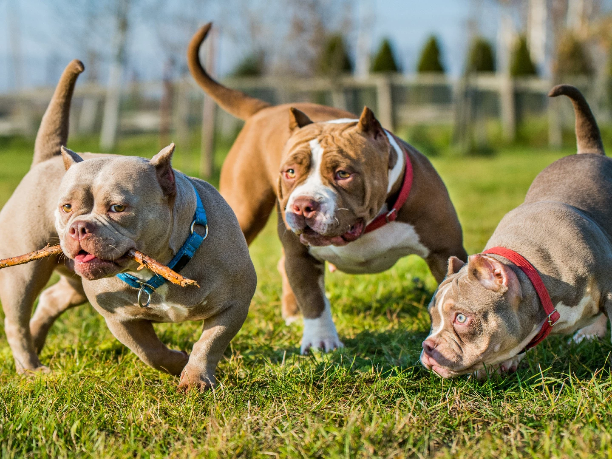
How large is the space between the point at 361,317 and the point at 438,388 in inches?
56.7

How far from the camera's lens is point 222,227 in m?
3.33

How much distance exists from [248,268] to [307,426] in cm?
89

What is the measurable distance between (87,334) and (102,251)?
5.97 ft

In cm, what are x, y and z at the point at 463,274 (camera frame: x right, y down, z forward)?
(65, 19, 303)

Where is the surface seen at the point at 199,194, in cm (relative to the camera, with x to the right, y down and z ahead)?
(-49, -16, 342)

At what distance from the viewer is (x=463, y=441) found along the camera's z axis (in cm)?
257

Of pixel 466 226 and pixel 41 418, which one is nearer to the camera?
pixel 41 418

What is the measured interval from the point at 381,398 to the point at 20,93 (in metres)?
22.7

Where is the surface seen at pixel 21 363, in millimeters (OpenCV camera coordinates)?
(-1462, 688, 3832)

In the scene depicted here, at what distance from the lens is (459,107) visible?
1790cm

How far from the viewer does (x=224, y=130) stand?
2074 cm

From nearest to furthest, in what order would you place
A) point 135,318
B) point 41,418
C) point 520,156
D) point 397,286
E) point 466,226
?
point 41,418 → point 135,318 → point 397,286 → point 466,226 → point 520,156

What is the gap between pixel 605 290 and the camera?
3.08 m

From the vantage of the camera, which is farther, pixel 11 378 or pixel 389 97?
pixel 389 97

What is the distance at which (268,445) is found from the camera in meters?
2.57

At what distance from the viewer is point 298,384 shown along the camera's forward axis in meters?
3.19

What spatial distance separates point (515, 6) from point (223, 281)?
2434 centimetres

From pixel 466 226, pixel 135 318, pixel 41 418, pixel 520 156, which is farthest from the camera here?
pixel 520 156

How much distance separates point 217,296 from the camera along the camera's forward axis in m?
3.22

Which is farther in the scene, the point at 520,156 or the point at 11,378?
the point at 520,156

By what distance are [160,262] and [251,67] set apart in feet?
75.7

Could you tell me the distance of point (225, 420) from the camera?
2.79 metres
